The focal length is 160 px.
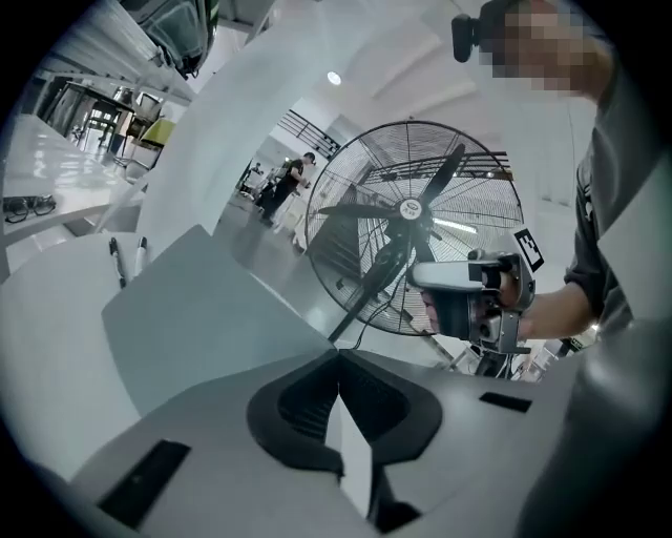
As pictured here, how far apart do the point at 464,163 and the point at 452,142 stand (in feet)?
0.31

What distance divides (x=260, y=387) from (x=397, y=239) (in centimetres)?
53.1

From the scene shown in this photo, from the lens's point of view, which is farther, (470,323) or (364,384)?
(470,323)

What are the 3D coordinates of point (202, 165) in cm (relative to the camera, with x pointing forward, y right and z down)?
(32.5, -38.2, -30.5)

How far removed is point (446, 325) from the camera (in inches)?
6.62

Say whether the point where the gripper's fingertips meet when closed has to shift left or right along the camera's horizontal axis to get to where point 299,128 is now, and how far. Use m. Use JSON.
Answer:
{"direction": "left", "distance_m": 1.183}

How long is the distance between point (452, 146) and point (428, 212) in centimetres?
27.5

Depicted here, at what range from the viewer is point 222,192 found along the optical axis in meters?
0.49

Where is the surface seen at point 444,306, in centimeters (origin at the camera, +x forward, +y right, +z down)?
(16.6, 13.1, 4.1)

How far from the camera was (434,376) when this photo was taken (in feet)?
0.20

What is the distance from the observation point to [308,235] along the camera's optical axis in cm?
62.4

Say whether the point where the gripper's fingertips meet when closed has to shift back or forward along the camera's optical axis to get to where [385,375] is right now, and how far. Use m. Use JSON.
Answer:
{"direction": "back", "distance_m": 0.040}

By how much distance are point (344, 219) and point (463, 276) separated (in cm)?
48.3

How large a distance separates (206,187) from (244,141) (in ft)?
0.65

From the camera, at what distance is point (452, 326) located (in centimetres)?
16.6

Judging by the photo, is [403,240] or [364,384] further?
[403,240]

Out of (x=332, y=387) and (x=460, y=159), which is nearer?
(x=332, y=387)

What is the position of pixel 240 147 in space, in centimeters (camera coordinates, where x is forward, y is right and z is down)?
(40.7, -31.6, -41.7)

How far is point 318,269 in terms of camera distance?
0.62m

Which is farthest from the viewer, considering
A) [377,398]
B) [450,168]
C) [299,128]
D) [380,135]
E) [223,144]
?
[299,128]

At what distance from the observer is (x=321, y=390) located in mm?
83

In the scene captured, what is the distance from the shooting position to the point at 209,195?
422mm

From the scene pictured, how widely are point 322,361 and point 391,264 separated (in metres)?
0.50

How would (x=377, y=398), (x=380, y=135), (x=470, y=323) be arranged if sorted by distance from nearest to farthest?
(x=377, y=398), (x=470, y=323), (x=380, y=135)

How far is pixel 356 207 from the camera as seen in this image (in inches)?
21.38

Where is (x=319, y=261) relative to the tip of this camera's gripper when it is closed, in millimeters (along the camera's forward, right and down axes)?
(513, -70, -95)

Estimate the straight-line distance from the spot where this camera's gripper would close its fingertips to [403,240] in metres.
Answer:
0.47
